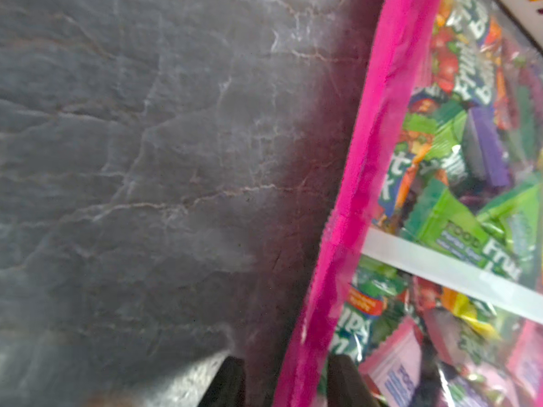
Question: Estimate the camera's range to the point at <9, 39>. In centimetres, please. Leave out the unit.
Answer: 7.3

Question: Is it the point at <9, 196> or the point at <345, 43> that's closer to the camera?
Answer: point at <9, 196>

Question: the depth at the point at <405, 174>? In centimetres, please. Leave out the unit.
Answer: 11.3

